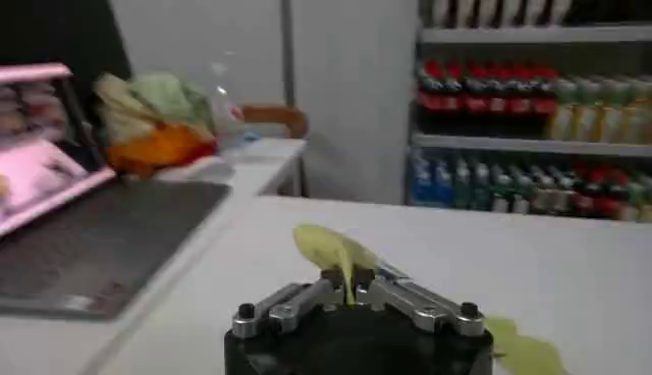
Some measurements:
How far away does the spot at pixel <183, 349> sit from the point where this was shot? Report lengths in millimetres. About 327 millimetres.
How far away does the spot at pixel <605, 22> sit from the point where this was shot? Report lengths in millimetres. About 1043 millimetres.
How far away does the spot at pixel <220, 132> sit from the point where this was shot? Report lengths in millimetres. About 790 millimetres.
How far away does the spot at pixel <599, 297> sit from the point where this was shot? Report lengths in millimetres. About 384 millimetres.
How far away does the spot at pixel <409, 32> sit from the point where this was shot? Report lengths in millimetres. About 1598 millimetres.
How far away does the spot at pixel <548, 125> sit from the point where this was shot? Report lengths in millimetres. About 1173 millimetres.
